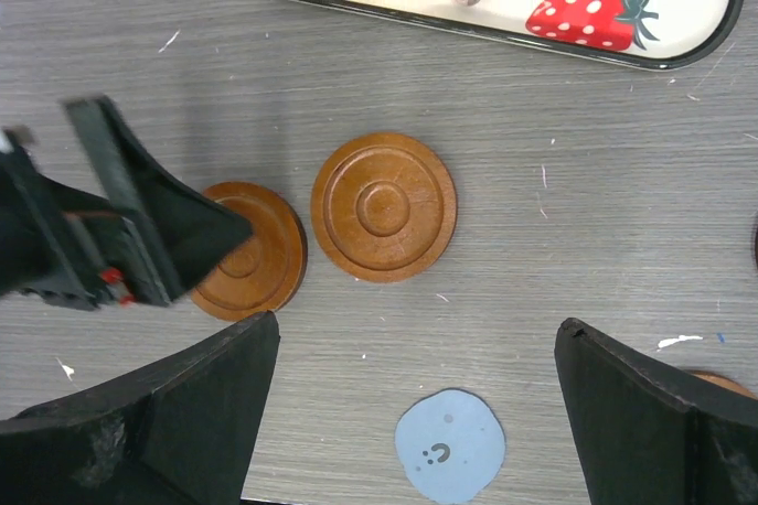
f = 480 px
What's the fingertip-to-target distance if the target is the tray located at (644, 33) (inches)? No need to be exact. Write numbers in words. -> eleven inches
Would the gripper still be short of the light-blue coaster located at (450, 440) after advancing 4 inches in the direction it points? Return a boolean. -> false
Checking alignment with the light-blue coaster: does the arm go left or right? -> right
